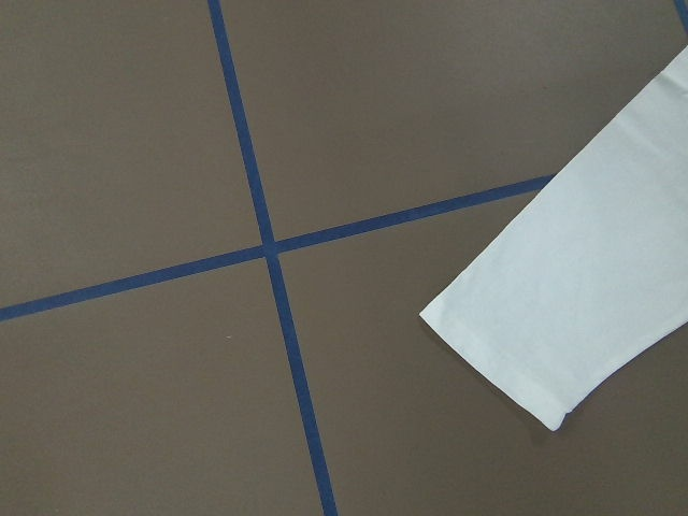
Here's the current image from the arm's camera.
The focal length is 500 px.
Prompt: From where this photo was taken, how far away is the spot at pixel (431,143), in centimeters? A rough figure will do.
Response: Maybe 41 centimeters.

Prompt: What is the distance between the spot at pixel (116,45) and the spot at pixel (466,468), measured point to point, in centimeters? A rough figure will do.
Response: Best guess: 45 centimeters.

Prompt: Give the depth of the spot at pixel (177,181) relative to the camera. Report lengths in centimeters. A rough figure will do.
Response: The depth is 41 centimeters.

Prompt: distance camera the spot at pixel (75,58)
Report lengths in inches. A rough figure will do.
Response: 17 inches, roughly.

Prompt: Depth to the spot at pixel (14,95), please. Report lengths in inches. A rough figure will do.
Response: 16 inches.

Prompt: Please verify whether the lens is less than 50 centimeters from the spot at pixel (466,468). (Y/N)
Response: Y

